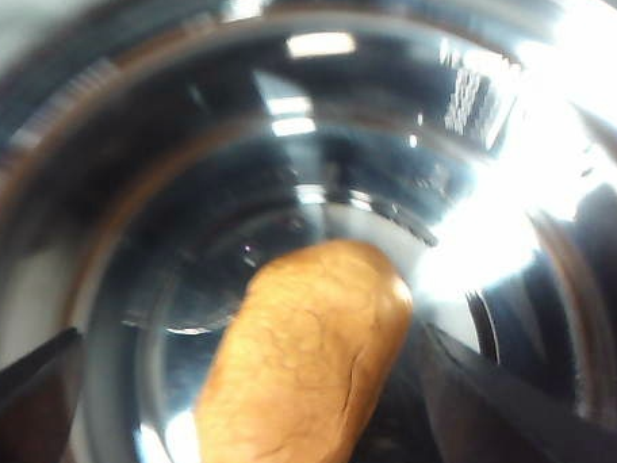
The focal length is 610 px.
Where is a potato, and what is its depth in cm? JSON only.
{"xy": [313, 340], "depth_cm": 17.5}
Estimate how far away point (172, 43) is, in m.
0.20
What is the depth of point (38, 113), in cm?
20.0
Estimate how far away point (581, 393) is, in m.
0.20
